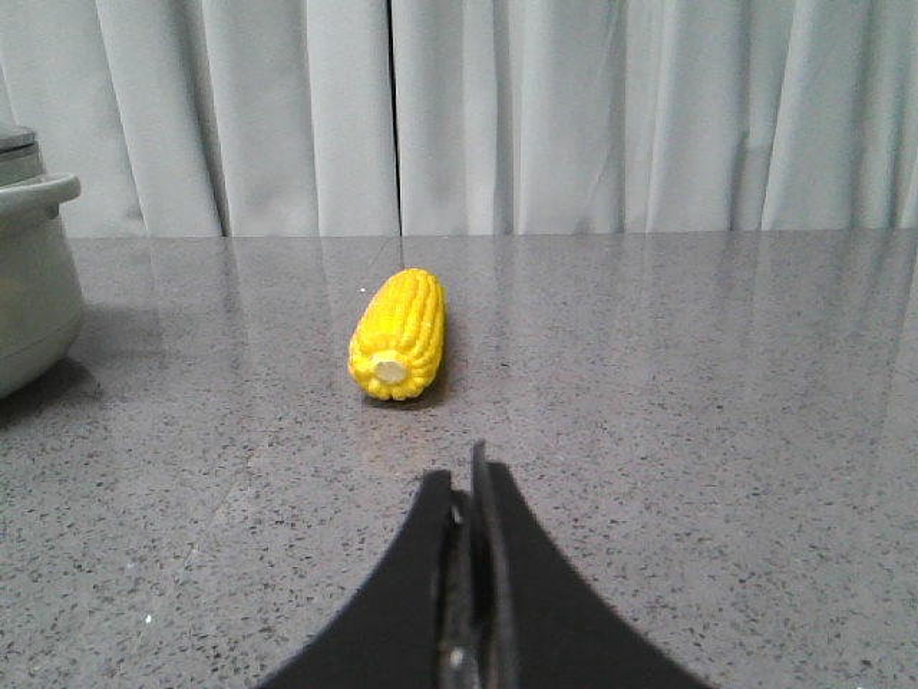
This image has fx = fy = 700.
Query: Tell me the sideways distance I'd have to cover to line up with the pot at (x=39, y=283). Tell me briefly.
Result: That's 0.232 m left.
Query: What's the distance to the pot from the camera position? Tell me briefly.
Result: About 0.390 m from the camera.
